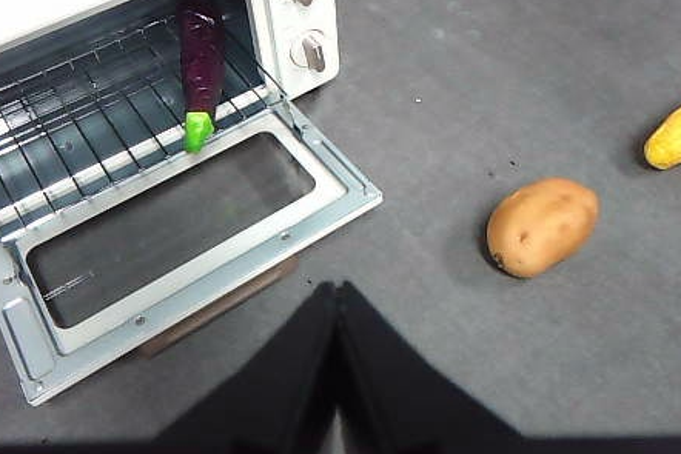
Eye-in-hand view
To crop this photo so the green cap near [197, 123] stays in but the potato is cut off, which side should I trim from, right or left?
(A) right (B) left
(A)
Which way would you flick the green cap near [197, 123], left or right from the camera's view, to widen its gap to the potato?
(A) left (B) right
(A)
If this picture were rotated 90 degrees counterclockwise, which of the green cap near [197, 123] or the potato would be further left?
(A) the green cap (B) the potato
(A)
